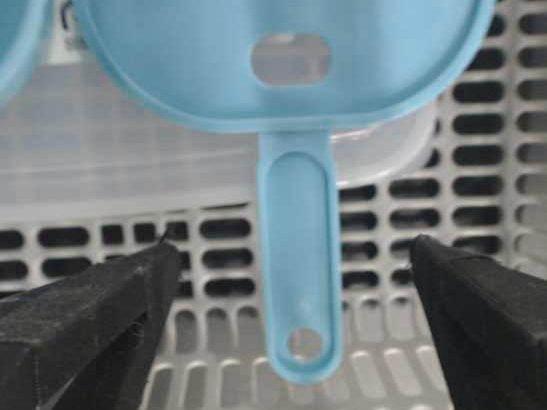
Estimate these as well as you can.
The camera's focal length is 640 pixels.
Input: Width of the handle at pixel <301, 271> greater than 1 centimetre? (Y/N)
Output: Y
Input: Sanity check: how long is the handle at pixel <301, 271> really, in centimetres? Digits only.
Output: 8.1
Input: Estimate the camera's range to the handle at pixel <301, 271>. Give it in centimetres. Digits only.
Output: 20.6
